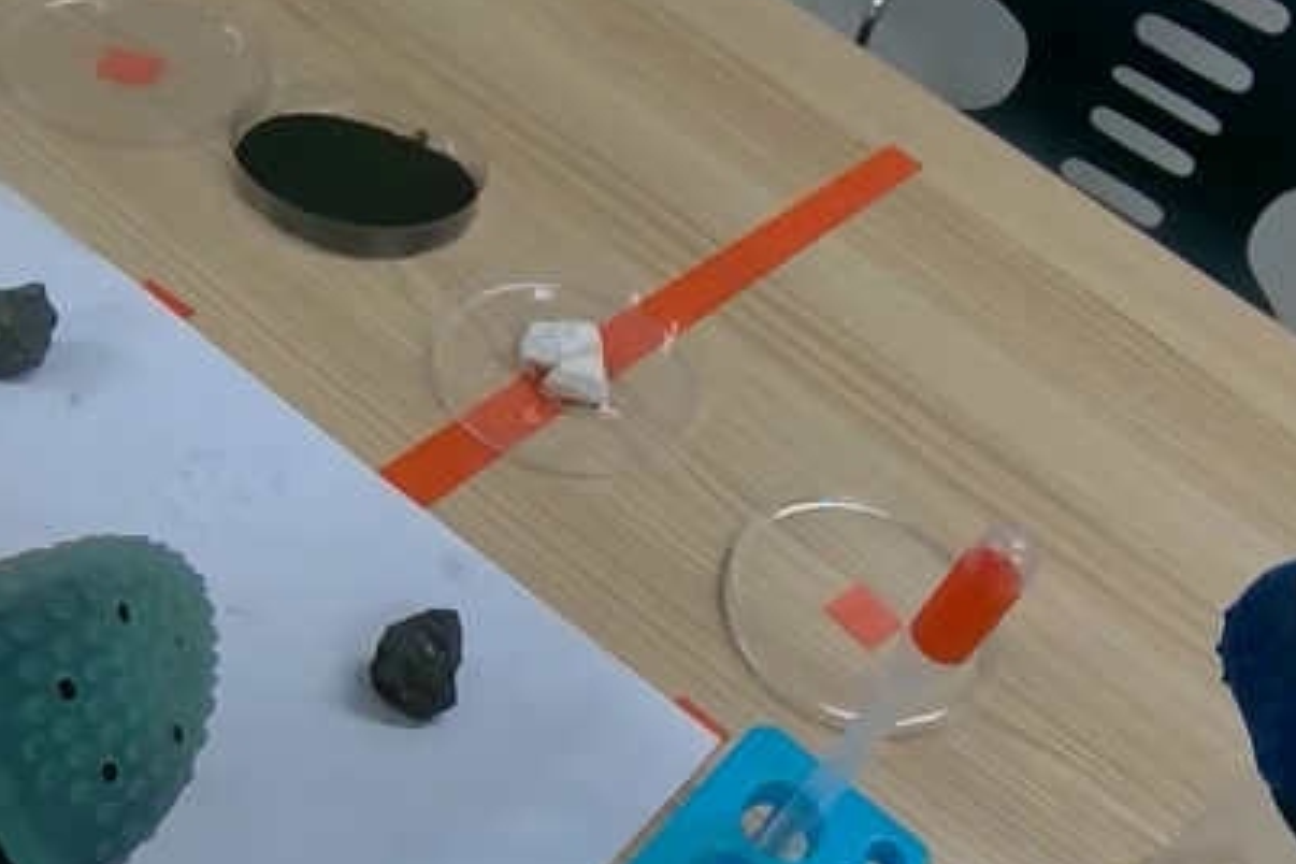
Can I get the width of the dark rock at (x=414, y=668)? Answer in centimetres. 2.2 centimetres.
